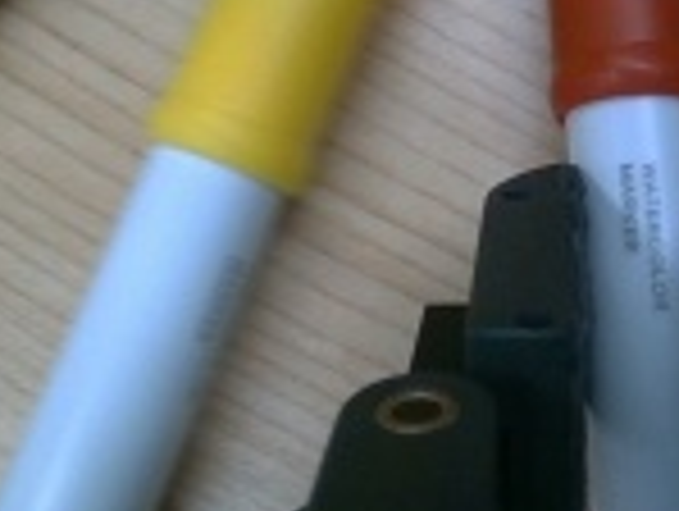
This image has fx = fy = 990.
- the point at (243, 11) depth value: 4 in.
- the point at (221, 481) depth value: 5 in.
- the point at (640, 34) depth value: 3 in.
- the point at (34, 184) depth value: 5 in.
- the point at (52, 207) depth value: 5 in.
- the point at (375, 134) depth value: 5 in.
